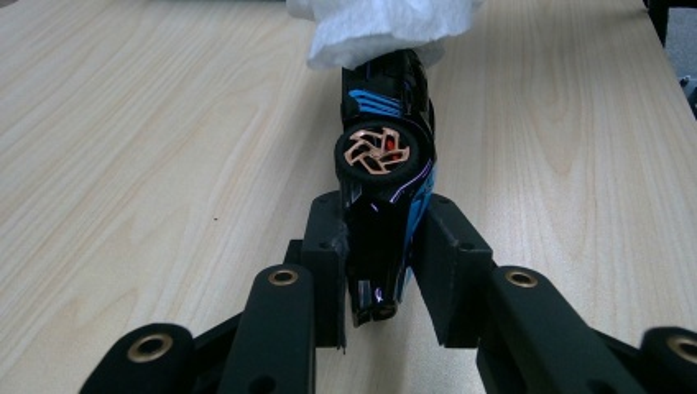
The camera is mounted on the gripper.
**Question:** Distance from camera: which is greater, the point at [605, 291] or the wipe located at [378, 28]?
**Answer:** point at [605, 291]

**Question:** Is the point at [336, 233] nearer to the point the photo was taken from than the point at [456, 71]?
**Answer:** Yes

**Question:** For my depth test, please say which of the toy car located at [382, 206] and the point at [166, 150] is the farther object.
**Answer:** point at [166, 150]

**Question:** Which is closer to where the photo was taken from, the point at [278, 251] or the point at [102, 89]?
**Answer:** point at [278, 251]

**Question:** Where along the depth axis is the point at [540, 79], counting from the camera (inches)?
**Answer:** 8.1

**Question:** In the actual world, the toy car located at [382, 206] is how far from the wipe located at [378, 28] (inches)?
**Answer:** 1.9

